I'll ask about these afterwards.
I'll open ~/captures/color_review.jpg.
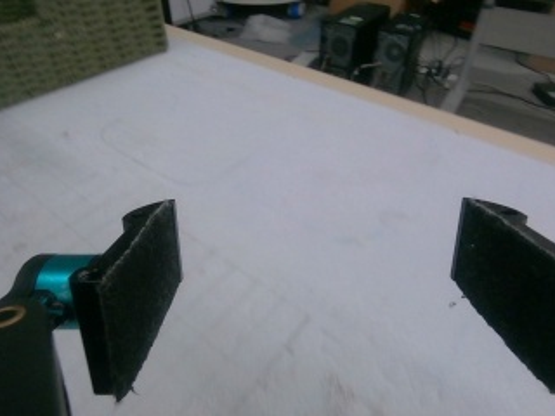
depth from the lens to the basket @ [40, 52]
395 mm
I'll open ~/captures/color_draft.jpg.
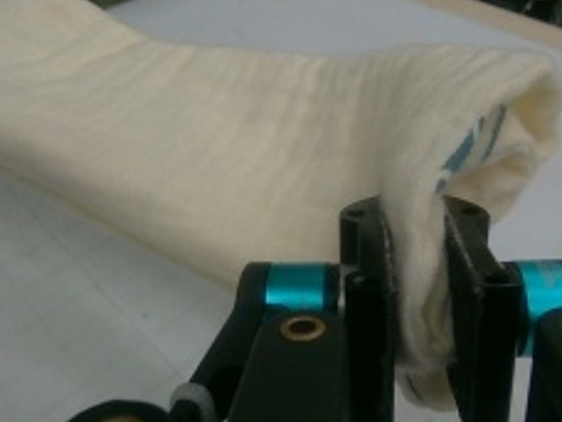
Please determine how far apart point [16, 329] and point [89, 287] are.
30 mm
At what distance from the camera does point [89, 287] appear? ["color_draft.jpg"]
231 mm
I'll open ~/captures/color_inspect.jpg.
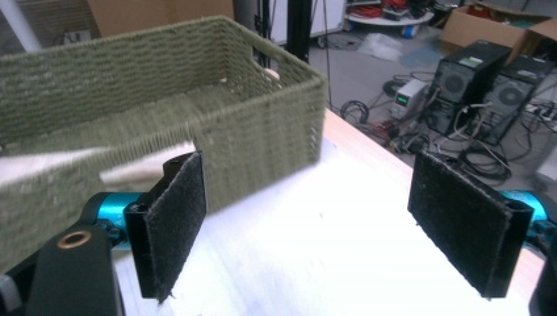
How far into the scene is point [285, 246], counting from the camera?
289 mm
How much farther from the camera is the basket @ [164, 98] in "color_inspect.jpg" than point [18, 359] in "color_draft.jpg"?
273 mm
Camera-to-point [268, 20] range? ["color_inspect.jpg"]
1182 mm
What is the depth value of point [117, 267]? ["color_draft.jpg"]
238 mm
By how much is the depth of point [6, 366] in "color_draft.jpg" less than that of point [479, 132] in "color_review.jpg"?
181 mm
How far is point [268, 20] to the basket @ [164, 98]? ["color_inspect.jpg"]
855 mm
